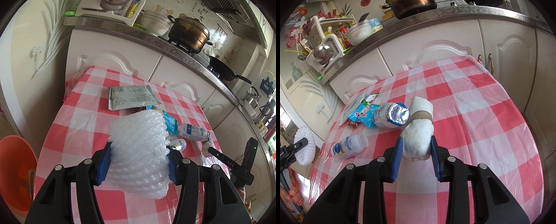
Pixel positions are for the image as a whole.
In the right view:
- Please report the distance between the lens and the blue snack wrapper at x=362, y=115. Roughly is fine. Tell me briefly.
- Maybe 24 centimeters.
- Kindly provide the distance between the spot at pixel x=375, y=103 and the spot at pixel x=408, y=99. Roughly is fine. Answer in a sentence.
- The distance is about 12 centimeters.
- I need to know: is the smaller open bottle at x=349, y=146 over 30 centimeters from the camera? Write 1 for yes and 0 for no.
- 0
